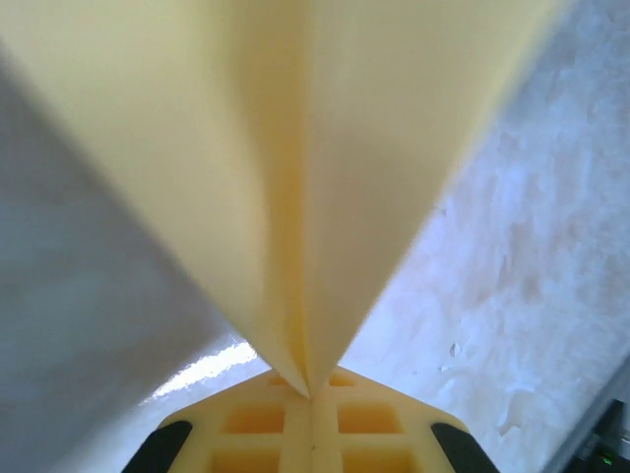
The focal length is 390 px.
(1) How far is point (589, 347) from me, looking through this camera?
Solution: 32.9 centimeters
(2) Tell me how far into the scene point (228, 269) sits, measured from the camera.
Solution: 10.7 centimeters
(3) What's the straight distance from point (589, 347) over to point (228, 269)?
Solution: 35.5 centimeters
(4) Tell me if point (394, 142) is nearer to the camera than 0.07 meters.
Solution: no
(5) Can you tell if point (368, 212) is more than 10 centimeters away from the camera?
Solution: yes
